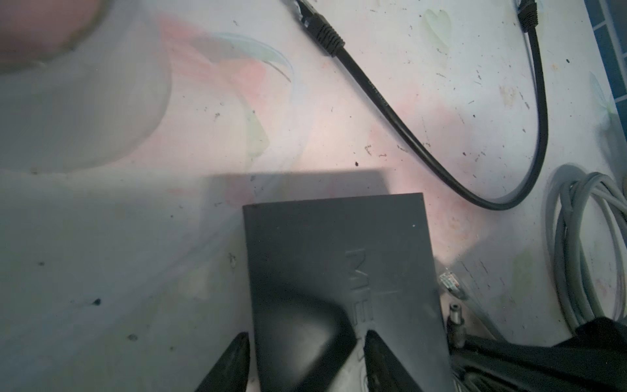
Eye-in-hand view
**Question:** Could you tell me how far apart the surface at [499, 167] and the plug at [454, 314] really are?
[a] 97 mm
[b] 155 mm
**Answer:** [b] 155 mm

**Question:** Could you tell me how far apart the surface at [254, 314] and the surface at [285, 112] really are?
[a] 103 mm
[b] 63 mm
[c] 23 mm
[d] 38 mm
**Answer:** [a] 103 mm

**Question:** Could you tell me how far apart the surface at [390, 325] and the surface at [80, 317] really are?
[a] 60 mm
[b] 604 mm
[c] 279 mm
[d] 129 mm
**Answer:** [d] 129 mm

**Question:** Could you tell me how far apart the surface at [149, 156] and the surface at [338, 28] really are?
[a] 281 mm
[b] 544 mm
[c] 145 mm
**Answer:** [c] 145 mm

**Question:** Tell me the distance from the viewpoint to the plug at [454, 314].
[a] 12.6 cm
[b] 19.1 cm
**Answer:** [a] 12.6 cm

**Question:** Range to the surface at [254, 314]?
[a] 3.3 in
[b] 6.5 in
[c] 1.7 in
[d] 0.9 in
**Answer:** [a] 3.3 in

